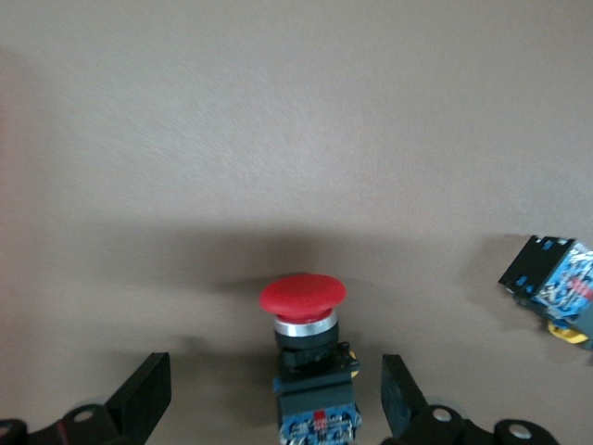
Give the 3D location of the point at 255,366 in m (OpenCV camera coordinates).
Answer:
(-0.022, 0.071, 0.182)

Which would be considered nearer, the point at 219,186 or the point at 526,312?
the point at 219,186

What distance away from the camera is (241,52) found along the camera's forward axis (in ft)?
0.552

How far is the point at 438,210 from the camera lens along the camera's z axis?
18.5cm

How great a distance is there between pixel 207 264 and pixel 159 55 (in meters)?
0.100

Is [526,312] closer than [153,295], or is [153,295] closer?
[153,295]

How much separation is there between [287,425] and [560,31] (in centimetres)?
23.7

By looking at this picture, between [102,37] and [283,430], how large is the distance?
0.643 ft

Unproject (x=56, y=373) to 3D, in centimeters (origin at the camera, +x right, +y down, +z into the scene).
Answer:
(-11.7, 7.1, 17.2)

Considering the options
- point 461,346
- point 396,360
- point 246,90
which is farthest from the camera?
point 461,346

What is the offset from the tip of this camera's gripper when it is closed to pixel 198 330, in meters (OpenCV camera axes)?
(-0.039, -0.011, 0.013)

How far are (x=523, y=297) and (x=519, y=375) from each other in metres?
0.054

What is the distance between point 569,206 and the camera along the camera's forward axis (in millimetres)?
192

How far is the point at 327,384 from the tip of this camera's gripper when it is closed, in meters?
0.026

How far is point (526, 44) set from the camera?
0.182 m

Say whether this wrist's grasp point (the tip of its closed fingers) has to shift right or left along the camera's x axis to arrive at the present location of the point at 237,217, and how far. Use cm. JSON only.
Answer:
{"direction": "left", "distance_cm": 2.0}

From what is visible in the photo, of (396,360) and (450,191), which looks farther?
(450,191)

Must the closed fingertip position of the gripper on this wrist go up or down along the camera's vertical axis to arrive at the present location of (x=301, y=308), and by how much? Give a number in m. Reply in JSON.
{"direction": "up", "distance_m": 0.026}

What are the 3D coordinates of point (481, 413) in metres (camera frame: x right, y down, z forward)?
(0.101, 0.103, 0.197)

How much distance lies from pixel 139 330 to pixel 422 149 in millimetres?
167

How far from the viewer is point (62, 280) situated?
16.8cm

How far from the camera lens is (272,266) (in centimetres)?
17.9

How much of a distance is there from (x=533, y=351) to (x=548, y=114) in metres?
0.129

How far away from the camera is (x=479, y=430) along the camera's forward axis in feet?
0.343

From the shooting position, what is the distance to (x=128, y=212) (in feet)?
0.555

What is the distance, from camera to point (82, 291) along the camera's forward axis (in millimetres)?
170

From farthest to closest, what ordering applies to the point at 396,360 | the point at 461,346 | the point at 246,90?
the point at 461,346
the point at 246,90
the point at 396,360
